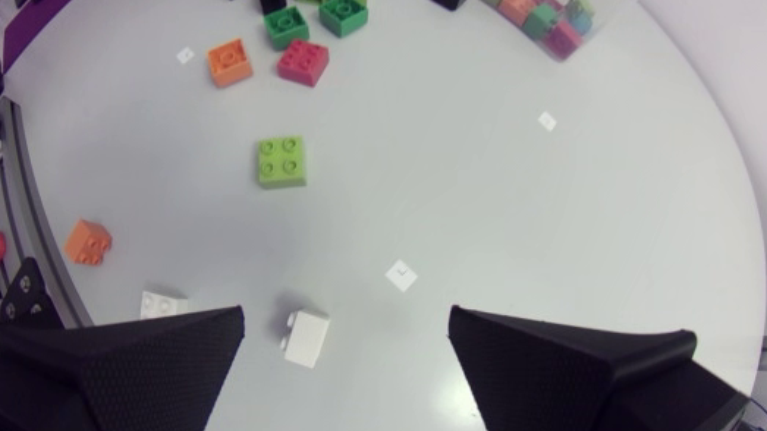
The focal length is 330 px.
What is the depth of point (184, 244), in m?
0.233
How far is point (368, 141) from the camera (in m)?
0.248
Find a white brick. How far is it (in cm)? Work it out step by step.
Pixel: (308, 336)
Edge pixels: (286, 332), (323, 343)
Span in the image = √((323 − 286)² + (343 − 332)²) = 39 px
Real span ≈ 2.3 cm
Distance = focal length × real span / span in the image = 330 × 2.3 / 39 = 19.5 cm
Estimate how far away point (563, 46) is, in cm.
24.3
